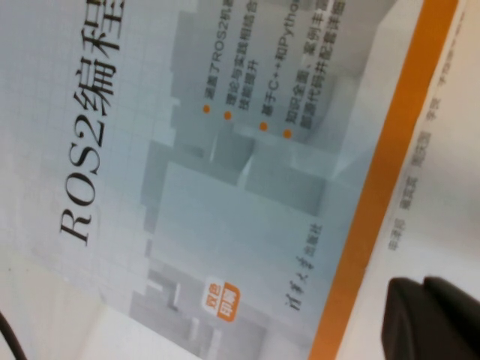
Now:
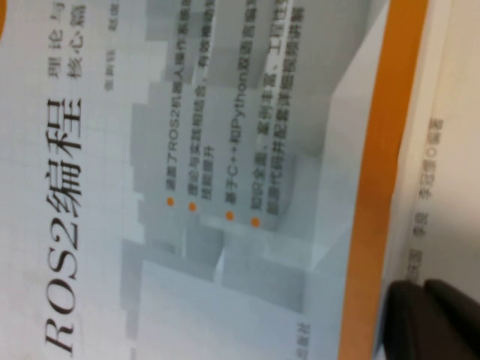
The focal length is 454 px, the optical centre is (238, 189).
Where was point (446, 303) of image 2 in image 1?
on the gripper
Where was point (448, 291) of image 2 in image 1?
on the gripper
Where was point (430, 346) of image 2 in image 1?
on the gripper
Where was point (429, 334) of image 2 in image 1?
on the gripper
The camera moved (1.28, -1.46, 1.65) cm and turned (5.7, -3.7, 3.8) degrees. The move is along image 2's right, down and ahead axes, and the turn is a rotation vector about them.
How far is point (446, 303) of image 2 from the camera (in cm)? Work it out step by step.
In image 1: it moves with the camera, so can't triangulate
Depth ≈ 9.9 cm
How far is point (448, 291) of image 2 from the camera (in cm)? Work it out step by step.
In image 1: it moves with the camera, so can't triangulate
Depth ≈ 10.6 cm
